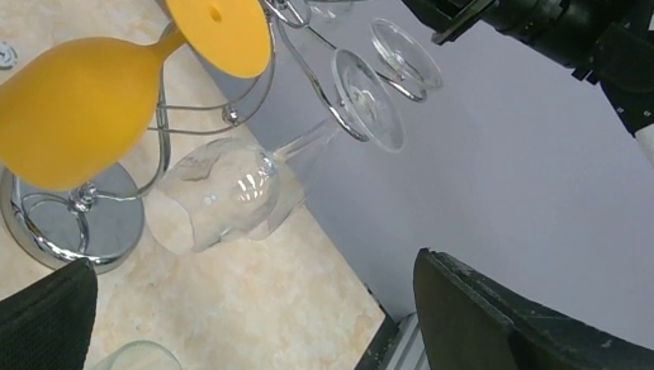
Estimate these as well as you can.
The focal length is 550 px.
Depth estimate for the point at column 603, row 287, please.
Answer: 76.9 cm
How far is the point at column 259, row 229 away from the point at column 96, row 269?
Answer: 21.7 cm
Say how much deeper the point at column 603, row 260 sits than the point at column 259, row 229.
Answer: 36.7 cm
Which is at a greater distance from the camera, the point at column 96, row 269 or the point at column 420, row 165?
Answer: the point at column 420, row 165
